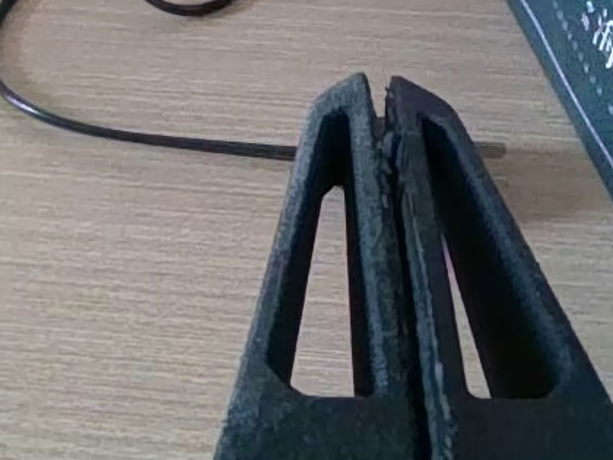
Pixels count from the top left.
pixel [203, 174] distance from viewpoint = 0.28 m
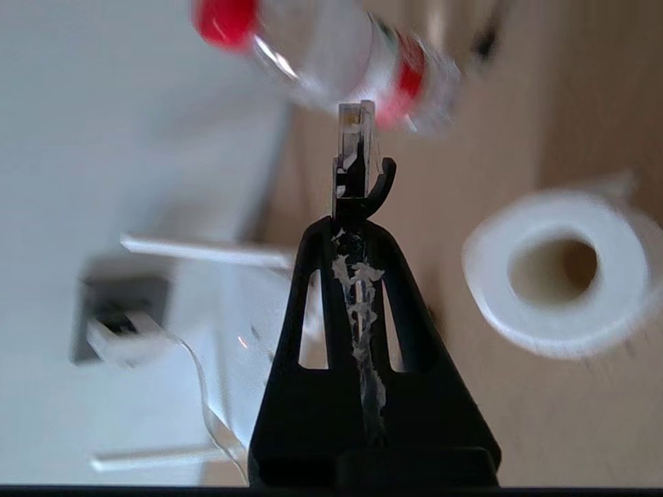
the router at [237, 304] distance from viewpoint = 0.51 m
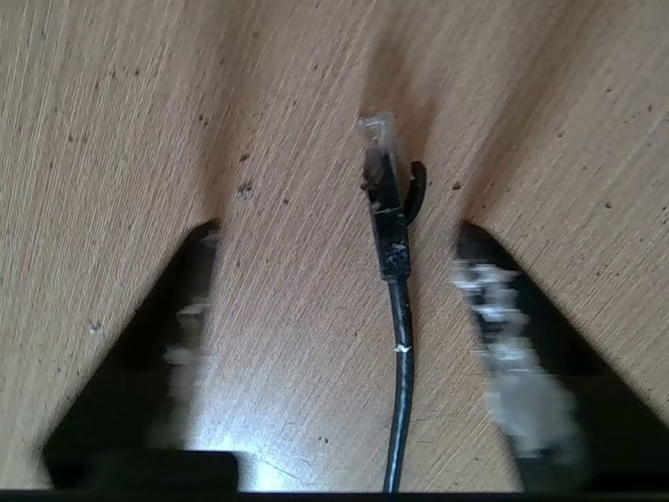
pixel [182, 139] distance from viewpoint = 0.11 m
